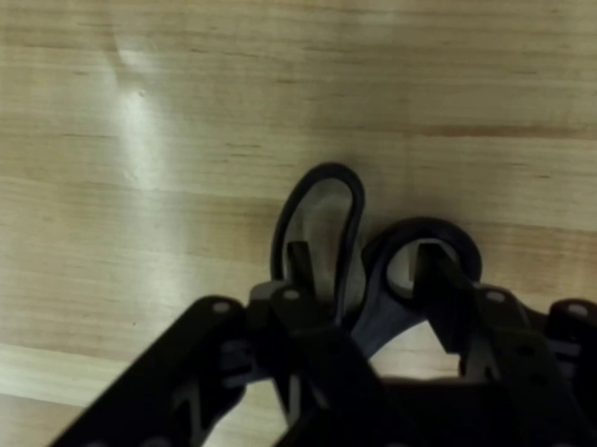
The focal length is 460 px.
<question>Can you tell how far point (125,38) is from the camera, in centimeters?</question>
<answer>It's 17.1 cm away.</answer>
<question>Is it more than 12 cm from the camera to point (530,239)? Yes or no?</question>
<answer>Yes.</answer>
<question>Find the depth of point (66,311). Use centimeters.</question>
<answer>It's 20.0 cm away.</answer>
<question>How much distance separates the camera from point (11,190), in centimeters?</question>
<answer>Somewhere near 19.0 cm.</answer>
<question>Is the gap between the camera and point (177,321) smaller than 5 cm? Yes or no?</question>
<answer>No.</answer>
